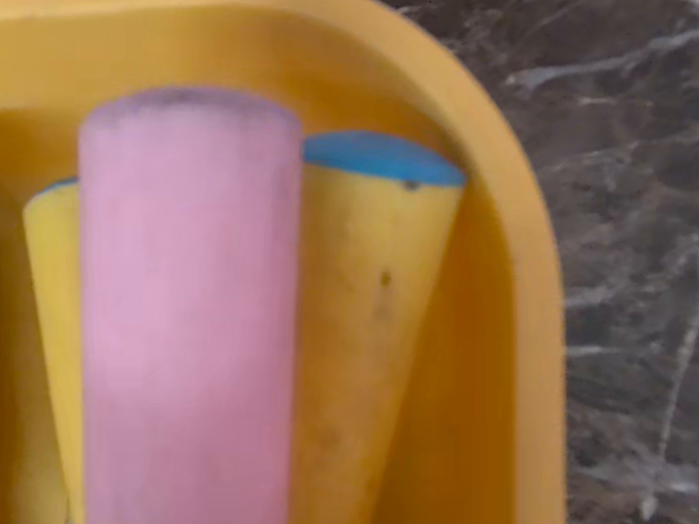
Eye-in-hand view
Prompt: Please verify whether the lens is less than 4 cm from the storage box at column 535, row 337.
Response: No

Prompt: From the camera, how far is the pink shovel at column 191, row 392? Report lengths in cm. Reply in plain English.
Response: Measured from the camera, the pink shovel at column 191, row 392 is 6.5 cm away.

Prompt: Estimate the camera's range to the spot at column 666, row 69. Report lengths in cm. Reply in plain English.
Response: Seen from the camera, the spot at column 666, row 69 lies at a depth of 17.3 cm.

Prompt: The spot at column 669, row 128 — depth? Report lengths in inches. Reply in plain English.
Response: Seen from the camera, the spot at column 669, row 128 lies at a depth of 6.7 in.

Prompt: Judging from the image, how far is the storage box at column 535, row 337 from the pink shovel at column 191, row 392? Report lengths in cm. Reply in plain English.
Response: The distance of the storage box at column 535, row 337 from the pink shovel at column 191, row 392 is about 4.9 cm.

